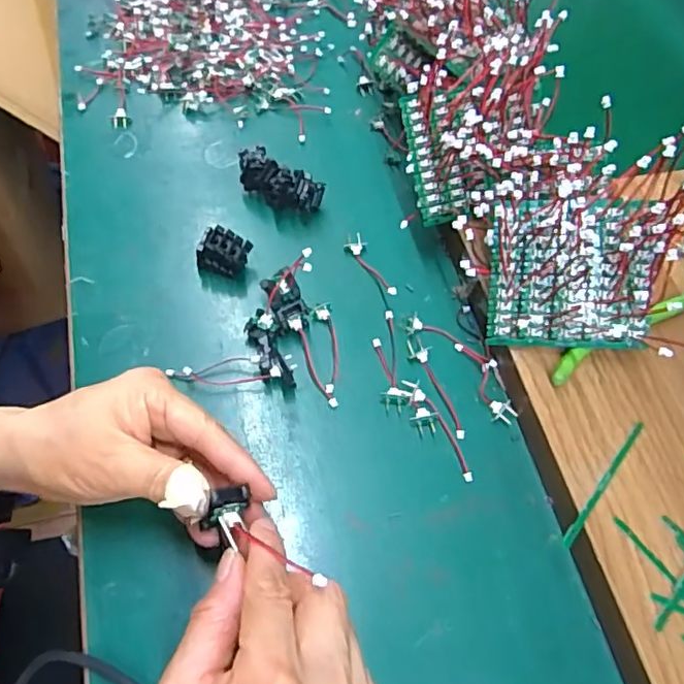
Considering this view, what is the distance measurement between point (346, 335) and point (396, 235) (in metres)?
0.092

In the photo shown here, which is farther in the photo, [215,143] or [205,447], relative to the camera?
[215,143]

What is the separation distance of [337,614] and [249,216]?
28.1 centimetres

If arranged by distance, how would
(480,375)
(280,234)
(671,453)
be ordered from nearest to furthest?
(671,453) < (480,375) < (280,234)

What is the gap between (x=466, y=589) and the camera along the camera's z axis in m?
0.312

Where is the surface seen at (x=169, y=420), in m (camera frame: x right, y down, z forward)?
(-0.082, 0.037, 0.274)

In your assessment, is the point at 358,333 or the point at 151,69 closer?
the point at 358,333

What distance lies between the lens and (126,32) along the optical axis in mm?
490

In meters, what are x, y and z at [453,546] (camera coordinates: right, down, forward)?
(0.060, 0.110, 0.321)

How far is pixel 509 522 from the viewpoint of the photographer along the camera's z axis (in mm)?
329

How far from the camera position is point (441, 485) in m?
0.335

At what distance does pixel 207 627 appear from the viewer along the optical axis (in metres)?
0.226

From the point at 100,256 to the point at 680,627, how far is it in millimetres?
389

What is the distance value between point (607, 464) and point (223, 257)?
9.99 inches

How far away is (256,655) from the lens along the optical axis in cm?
20.4

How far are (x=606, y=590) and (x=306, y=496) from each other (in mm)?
156

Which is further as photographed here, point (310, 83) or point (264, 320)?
point (310, 83)

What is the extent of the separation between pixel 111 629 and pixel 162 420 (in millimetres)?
110

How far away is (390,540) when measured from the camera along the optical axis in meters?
0.318

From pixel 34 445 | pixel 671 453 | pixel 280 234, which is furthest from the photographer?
pixel 280 234

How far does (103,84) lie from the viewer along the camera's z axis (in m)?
0.461

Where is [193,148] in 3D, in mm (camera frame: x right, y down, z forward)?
(-115, -149, 441)

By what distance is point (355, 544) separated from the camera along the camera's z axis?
315 millimetres
